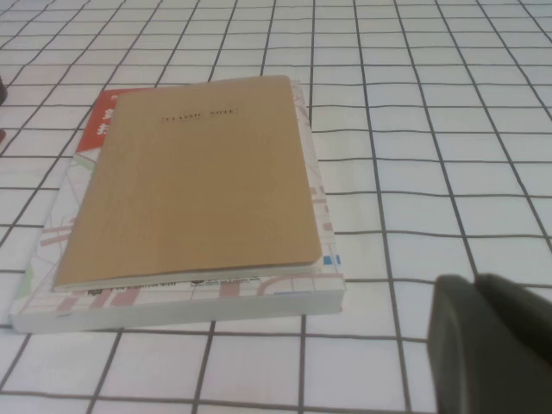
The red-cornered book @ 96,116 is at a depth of 43.1 cm.
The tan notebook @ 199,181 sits 33.8 cm from the camera.
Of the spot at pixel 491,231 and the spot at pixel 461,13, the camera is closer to the spot at pixel 491,231.
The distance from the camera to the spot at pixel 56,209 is 33.7 cm.
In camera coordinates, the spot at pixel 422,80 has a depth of 49.2 cm.
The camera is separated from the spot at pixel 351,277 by 30.5 cm.
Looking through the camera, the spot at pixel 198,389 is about 25.3 cm away.
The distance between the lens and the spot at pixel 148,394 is 25.2 cm.
